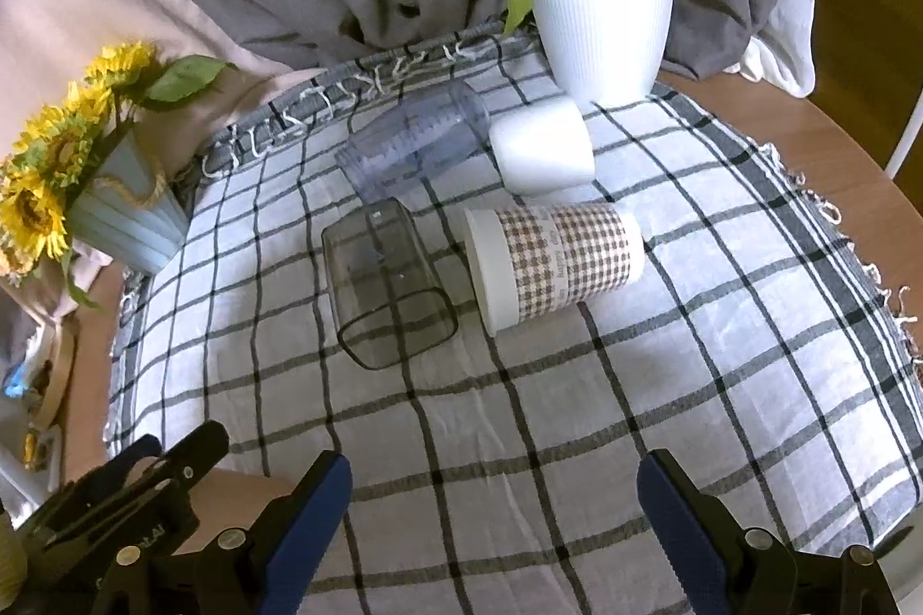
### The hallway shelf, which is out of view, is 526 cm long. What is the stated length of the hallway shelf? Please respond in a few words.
526 cm

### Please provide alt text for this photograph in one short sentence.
Several cups lie on their sides on a checked cloth, with sunflowers nearby and an open gripper in the foreground.

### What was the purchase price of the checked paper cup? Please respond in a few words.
The photo cannot show that.

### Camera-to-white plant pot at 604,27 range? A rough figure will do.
Roughly 10 in.

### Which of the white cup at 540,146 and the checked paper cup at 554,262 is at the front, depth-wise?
The checked paper cup.

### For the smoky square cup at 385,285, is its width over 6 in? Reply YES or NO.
NO.

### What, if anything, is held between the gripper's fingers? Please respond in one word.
Nothing

